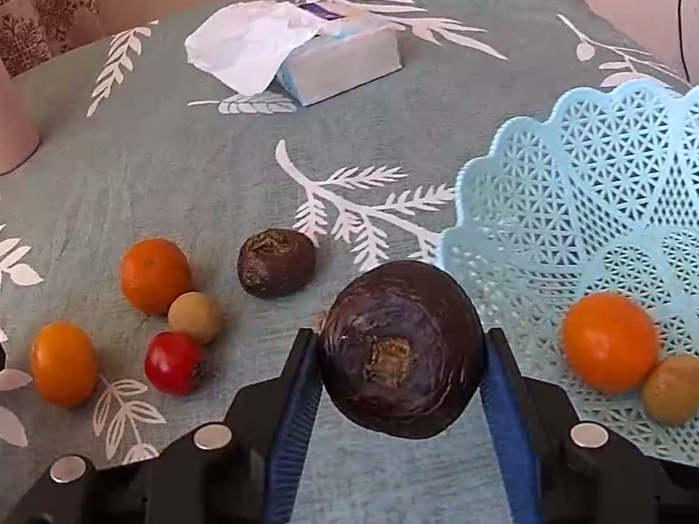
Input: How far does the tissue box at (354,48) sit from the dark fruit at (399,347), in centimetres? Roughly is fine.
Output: About 30 cm.
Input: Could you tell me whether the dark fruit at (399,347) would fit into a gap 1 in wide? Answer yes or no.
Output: No.
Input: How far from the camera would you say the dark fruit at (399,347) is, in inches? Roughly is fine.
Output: About 4 in.
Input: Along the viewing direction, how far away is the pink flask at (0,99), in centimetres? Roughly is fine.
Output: About 35 cm.
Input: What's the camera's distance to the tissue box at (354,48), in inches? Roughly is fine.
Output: About 14 in.
